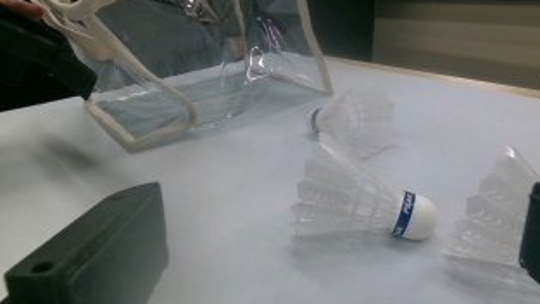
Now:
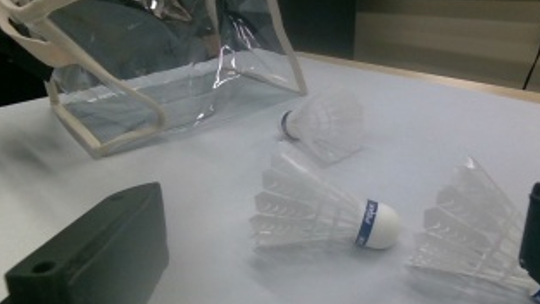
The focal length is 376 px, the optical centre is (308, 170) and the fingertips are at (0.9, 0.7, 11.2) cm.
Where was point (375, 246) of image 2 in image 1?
[411, 237]
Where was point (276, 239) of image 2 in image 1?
[315, 227]
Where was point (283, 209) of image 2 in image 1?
[324, 198]
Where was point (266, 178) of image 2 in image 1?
[308, 167]
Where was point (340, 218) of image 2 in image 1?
[378, 208]
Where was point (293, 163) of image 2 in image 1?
[333, 153]
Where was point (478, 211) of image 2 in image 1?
[522, 199]
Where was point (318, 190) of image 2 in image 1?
[357, 180]
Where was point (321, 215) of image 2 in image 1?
[360, 204]
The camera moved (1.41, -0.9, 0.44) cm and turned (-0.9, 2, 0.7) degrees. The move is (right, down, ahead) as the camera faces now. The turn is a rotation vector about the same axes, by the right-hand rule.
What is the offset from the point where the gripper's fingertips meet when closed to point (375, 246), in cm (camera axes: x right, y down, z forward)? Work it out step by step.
Same point in image 1: (411, 237)
Lens distortion: small
Without the rotation = (411, 237) rotated by (0.9, -2, -0.7) degrees = (398, 229)
Parallax in x = 398 - 375 = 23 px
Pixels from centre = 398 - 308 = 90 px
Depth = (focal length * move right - pixels from centre * move ahead) / parallax = (376 * 1.41 - 90 * 0.44) / 23 = (530.16 - 39.6) / 23 = 490.56 / 23 = 21.3 cm
Right of the camera = (x - centre x) * depth / focal length = (375 - 308) * 21.3 / 376 = 3.8 cm
Down from the camera = (y - centre y) * depth / focal length = (246 - 170) * 21.3 / 376 = 4.3 cm
Offset = (right, down, depth) - fingertips = (3.8, 4.3, 21.3) - (0.9, 0.7, 11.2) = (2.9, 3.6, 10.1) cm
Between the fingers? no
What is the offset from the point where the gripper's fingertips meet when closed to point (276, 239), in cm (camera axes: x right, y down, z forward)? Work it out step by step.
Same point in image 1: (315, 227)
Lens distortion: small
Without the rotation = (315, 227) rotated by (0.9, -2, -0.7) degrees = (303, 221)
Parallax in x = 303 - 276 = 27 px
Pixels from centre = 303 - 308 = -5 px
Depth = (focal length * move right - pixels from centre * move ahead) / parallax = (376 * 1.41 - (-5) * 0.44) / 27 = (530.16 - (-2.2)) / 27 = 532.36 / 27 = 19.7 cm
Right of the camera = (x - centre x) * depth / focal length = (276 - 308) * 19.7 / 376 = -1.7 cm
Down from the camera = (y - centre y) * depth / focal length = (239 - 170) * 19.7 / 376 = 3.6 cm
Offset = (right, down, depth) - fingertips = (-1.7, 3.6, 19.7) - (0.9, 0.7, 11.2) = (-2.6, 2.9, 8.5) cm
Between the fingers? no
